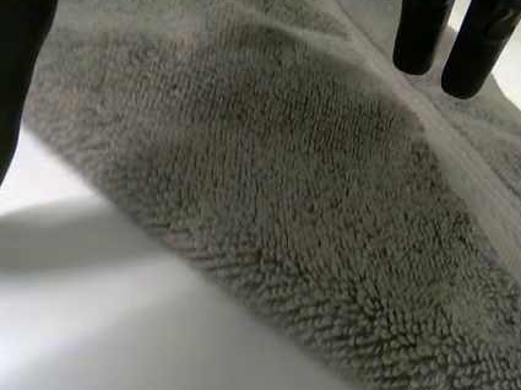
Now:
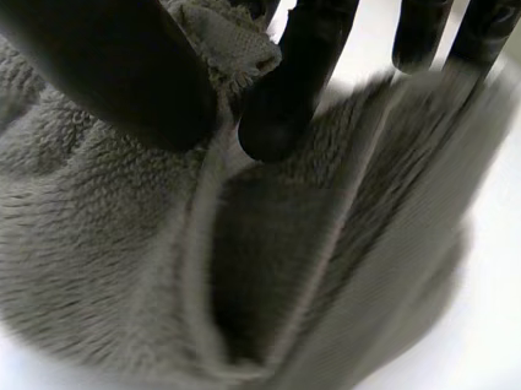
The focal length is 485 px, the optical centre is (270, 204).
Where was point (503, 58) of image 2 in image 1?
out of view
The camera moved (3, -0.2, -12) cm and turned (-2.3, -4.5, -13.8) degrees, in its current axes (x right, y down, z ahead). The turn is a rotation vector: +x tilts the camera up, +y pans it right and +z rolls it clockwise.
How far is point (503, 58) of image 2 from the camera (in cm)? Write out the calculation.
In image 1: out of view, so can't triangulate
Estimated depth ≈ 67.0 cm
